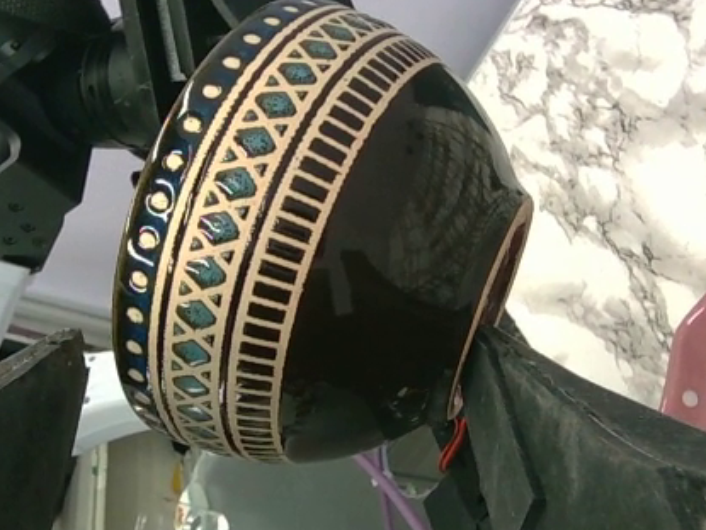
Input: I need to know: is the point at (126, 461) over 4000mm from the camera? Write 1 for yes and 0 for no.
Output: 0
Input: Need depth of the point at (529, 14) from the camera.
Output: Depth: 587mm.
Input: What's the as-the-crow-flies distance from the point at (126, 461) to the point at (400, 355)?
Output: Best guess: 2318mm.
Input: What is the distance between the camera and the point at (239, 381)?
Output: Somewhere near 118mm.
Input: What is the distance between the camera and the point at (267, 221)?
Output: Roughly 110mm from the viewpoint.
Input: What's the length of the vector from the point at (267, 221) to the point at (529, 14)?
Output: Roughly 547mm.
